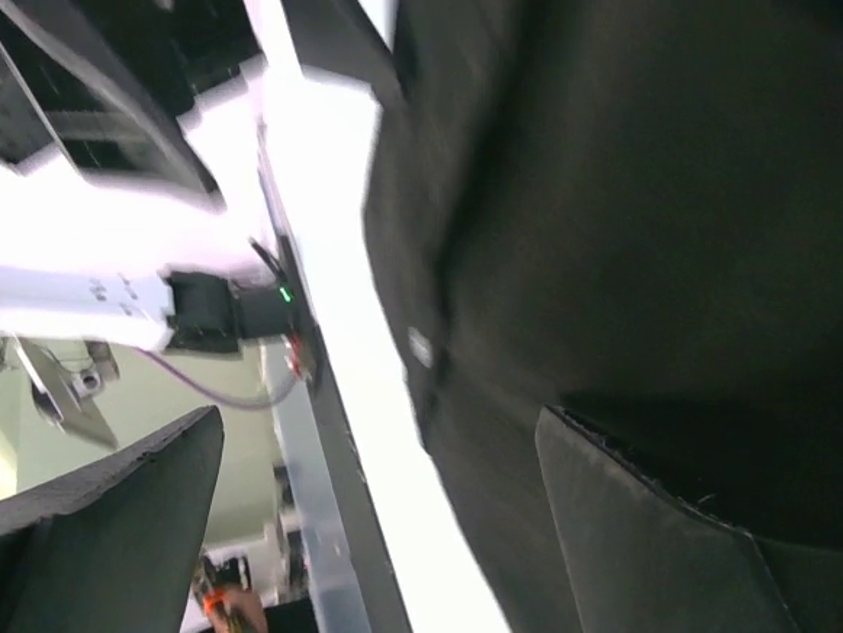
How far does the black cloth located at 605,202 sit to either side of the jaws?
(A) 2.2 inches right (B) 2.2 inches left
A
The black cloth located at 605,202 is how far from the camera?
(A) 5.4 inches (B) 9.7 inches (C) 1.7 inches (D) 3.0 inches
A
